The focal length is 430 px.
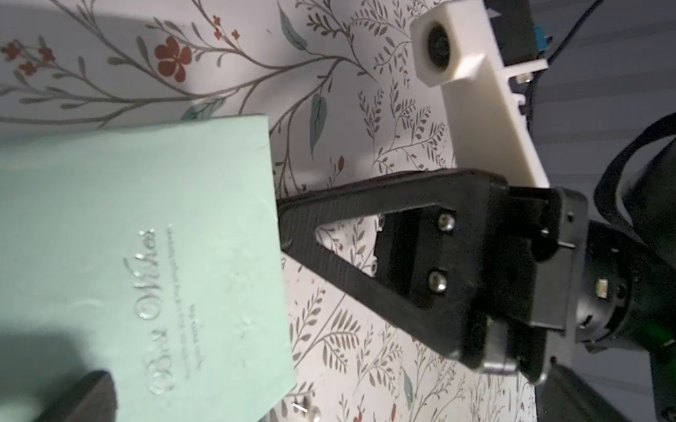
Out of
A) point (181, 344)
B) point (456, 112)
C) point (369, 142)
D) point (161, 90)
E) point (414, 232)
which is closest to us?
point (181, 344)

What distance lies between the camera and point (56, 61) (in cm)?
12.0

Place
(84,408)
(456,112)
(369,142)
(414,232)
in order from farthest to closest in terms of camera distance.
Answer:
(369,142)
(456,112)
(414,232)
(84,408)

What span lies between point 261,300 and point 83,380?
0.182 ft

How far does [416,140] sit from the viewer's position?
0.340 meters

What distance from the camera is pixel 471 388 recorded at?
1.478 ft

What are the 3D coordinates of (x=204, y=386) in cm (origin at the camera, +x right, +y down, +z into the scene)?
(-3.7, 4.5, 12.6)

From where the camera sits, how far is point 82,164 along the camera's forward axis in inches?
3.75

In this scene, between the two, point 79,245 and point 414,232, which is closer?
point 79,245

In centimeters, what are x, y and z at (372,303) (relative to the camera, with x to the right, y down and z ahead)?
(1.3, 3.1, 16.8)

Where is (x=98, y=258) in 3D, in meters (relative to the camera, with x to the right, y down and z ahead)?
(-0.055, 0.010, 0.100)

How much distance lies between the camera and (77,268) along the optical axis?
0.096 meters

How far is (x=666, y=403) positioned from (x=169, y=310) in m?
0.218

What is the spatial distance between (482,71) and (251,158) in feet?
0.352

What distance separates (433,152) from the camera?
1.209 feet

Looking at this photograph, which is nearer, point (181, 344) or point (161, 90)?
point (181, 344)

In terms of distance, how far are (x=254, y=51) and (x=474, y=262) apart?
4.90 inches

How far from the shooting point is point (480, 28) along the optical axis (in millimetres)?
173

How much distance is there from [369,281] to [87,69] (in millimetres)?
118

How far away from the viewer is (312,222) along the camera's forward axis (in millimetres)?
159

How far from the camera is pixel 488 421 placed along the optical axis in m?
0.496

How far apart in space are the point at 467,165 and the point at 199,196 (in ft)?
0.425

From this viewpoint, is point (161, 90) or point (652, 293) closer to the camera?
point (161, 90)
